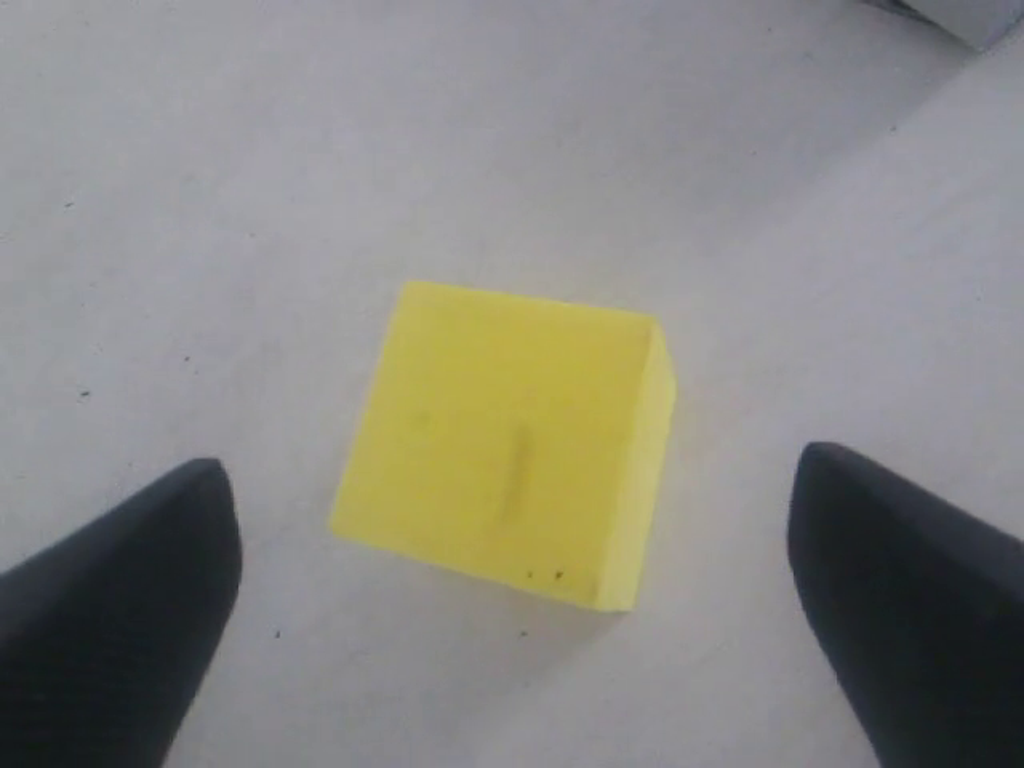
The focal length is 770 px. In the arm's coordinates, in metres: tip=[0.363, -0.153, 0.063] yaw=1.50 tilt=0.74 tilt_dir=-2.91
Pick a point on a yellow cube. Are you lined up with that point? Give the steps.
Yellow cube: at (506, 460)
Going straight down, the gripper lands at: (535, 548)
Offset right in the picture ~ -0.006 m
Offset up in the picture ~ 0.018 m
Picture right, in the arm's axes = (cos(yaw), sin(yaw)) = (cos(1.50), sin(1.50)) = (0.071, 0.997)
Picture up, in the arm's axes = (-sin(yaw), cos(yaw)) = (-0.997, 0.071)
Move = offset right * picture right + offset up * picture up = -0.006 * (0.071, 0.997) + 0.018 * (-0.997, 0.071) = (-0.018, -0.005) m
New position = tip + move = (0.363, -0.153) + (-0.018, -0.005) = (0.345, -0.158) m
Distance to move = sqrt((-0.018)**2 + (-0.005)**2) = 0.019 m
Lined up (within 0.02 m)? 0.019 < 0.02, so yes
